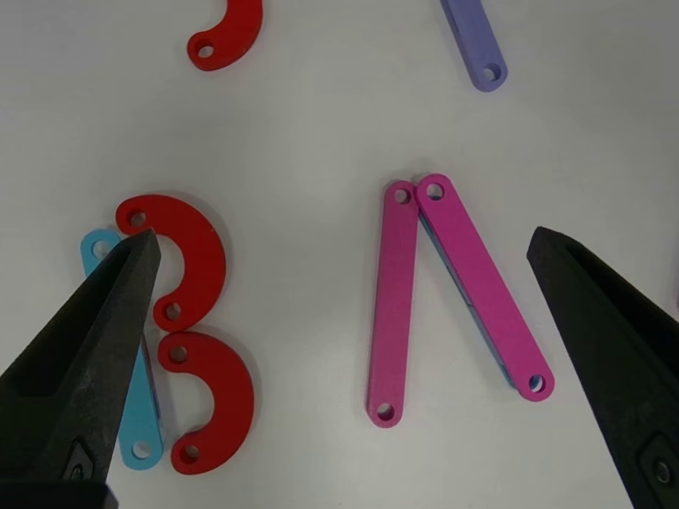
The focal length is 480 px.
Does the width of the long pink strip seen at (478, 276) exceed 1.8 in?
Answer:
No
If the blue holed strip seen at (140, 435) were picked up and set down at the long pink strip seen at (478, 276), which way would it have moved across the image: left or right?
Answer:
Right
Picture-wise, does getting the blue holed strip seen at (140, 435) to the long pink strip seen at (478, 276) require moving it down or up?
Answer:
Up
